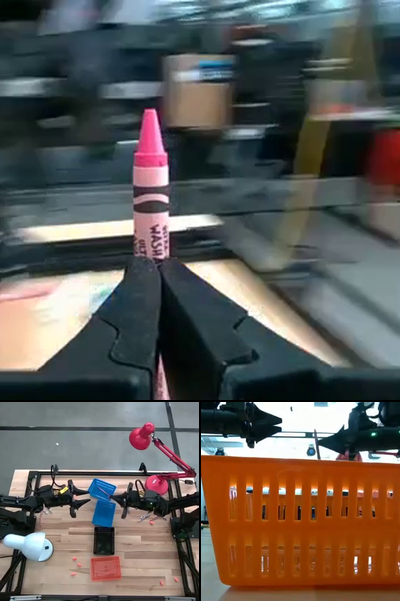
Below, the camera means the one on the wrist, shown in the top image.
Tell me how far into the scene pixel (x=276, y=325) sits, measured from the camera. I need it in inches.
It's 20.5 inches away.
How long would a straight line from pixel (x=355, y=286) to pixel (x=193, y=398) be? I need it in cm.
Estimated: 250.9 centimetres.
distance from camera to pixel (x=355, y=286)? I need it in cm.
Pixel (x=355, y=286) sits about 242.8 centimetres away.
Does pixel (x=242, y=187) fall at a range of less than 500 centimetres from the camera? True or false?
true
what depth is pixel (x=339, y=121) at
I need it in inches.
About 101.2 inches from the camera.
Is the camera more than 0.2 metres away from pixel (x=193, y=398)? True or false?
false
